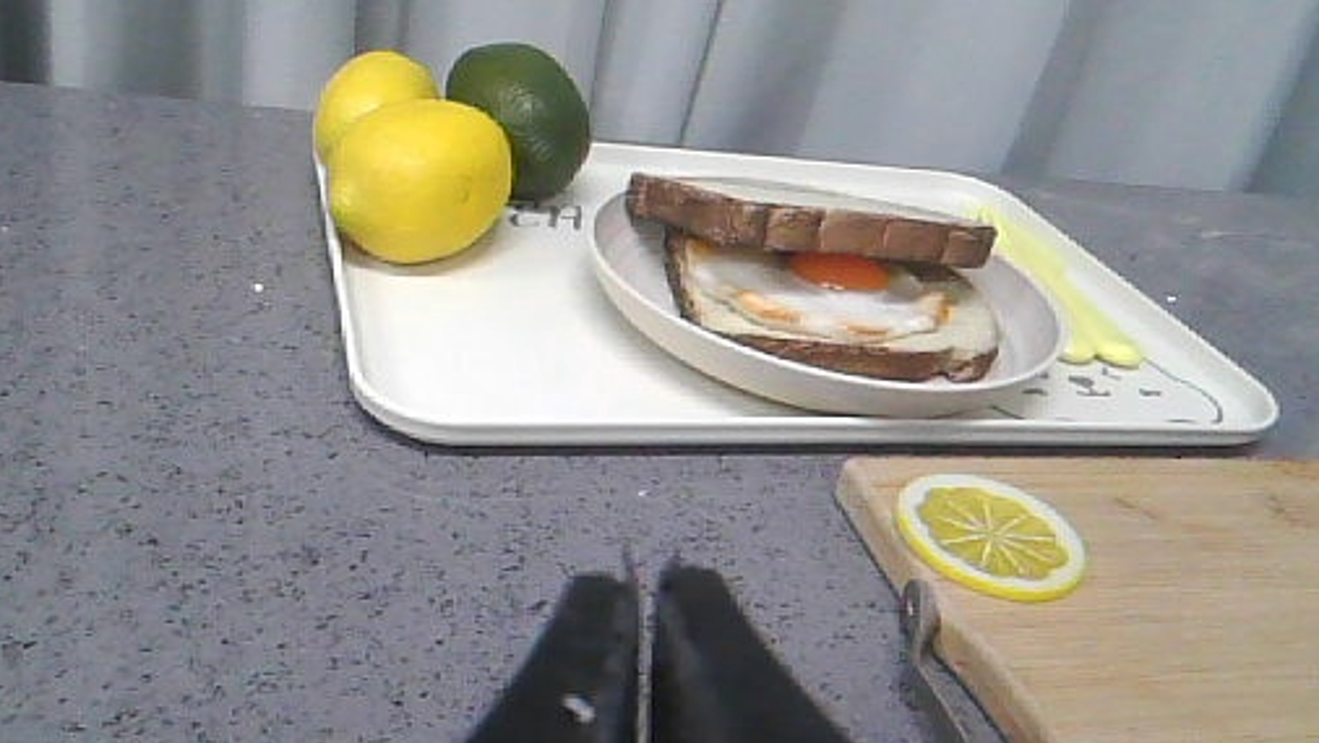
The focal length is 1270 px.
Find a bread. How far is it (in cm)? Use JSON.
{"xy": [775, 217], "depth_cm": 47.8}
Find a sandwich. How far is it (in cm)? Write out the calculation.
Location: (832, 282)
Edges: (666, 251), (991, 311)
Size in pixels = √((991 - 666)² + (311 - 251)²) = 330 px
True size ≈ 14.0 cm
Distance = focal length × true size / size in pixels = 1270 × 14.0 / 330 = 53.9 cm
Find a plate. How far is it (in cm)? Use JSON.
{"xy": [699, 350], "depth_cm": 46.4}
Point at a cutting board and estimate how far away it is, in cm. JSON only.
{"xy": [1239, 715], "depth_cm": 34.8}
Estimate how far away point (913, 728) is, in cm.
34.4
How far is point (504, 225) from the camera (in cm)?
57.8
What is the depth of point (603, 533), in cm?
39.5
